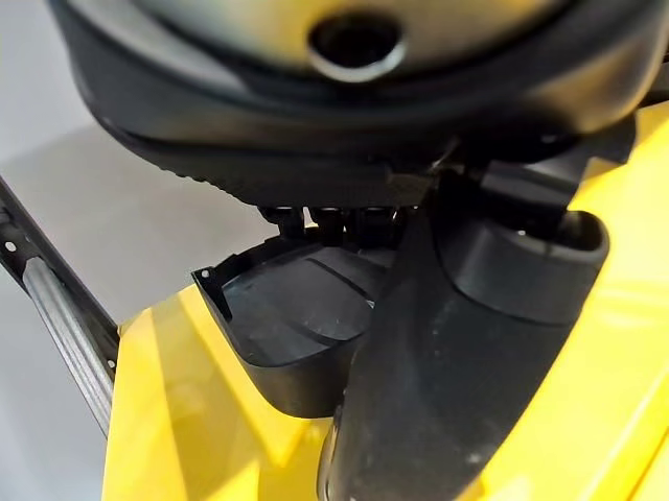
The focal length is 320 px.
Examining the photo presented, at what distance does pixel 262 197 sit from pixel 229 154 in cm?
2.3

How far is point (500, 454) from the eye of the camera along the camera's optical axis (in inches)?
5.29

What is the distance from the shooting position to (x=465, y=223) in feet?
0.200

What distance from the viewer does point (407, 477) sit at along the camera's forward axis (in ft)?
0.267

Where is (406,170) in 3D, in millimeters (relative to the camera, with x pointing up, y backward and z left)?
(19, -66, -12)

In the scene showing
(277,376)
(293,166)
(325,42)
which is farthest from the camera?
(277,376)

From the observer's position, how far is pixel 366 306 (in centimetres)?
16.8

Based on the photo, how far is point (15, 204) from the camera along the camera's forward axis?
378 mm

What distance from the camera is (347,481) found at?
0.089 m

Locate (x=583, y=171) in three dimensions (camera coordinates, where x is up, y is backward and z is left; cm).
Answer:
(1.6, -5.5, -4.0)

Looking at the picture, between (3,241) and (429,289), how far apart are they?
531mm

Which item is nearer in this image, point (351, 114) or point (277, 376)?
point (351, 114)

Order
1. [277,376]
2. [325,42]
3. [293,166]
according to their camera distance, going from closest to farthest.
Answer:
[325,42] → [293,166] → [277,376]

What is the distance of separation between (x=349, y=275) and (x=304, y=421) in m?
0.081

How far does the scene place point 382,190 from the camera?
7.7 centimetres

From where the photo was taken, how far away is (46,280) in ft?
1.269

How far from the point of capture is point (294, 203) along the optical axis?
0.293 feet

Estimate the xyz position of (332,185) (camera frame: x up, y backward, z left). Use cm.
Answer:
(1.9, -7.5, 0.4)

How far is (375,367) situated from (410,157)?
0.051 meters

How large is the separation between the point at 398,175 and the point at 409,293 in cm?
2.6

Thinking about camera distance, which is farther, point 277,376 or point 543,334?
point 277,376

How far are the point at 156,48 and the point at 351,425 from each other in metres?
0.093

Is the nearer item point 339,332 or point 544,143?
point 544,143
